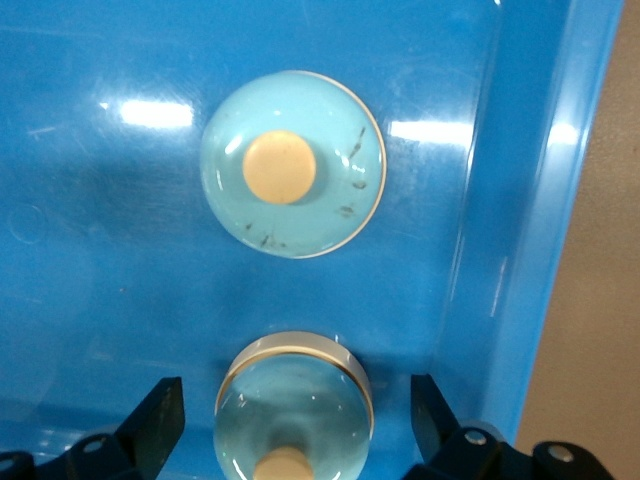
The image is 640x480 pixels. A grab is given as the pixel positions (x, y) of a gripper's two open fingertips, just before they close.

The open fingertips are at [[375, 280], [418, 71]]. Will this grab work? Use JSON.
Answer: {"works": false, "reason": "slips"}

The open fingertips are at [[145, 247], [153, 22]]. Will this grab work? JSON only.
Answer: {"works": false, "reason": "misses"}

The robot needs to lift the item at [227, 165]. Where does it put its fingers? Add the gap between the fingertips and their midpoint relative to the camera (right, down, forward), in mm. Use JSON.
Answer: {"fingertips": [[288, 42], [296, 276]], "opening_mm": 80, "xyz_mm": [-10, -26, 134]}

